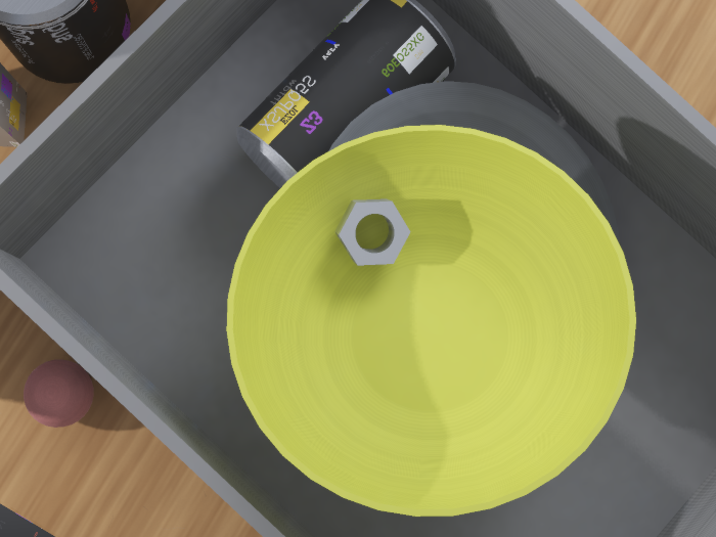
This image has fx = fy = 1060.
the ball located at (58,393) distance from viewpoint = 58.0 cm
the can located at (346,81) camera depth = 57.8 cm
the spot at (398,453) observed depth = 51.9 cm
deeper object, the spot at (223,215) vs the spot at (254,344) = the spot at (223,215)
camera range to the bowl located at (436,328) = 54.6 cm
